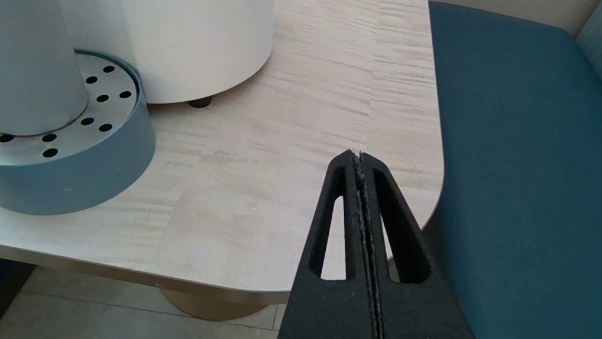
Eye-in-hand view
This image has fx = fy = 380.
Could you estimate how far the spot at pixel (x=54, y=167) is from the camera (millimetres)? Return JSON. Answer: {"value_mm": 233}
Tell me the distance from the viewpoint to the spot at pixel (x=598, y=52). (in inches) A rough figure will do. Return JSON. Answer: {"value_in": 40}
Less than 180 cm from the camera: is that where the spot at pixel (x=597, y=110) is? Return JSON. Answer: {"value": true}
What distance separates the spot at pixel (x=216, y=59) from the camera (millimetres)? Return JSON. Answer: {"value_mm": 313}
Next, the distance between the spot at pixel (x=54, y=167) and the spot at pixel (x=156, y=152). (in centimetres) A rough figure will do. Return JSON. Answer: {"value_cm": 8}
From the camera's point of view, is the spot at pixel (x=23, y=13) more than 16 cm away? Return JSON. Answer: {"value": true}
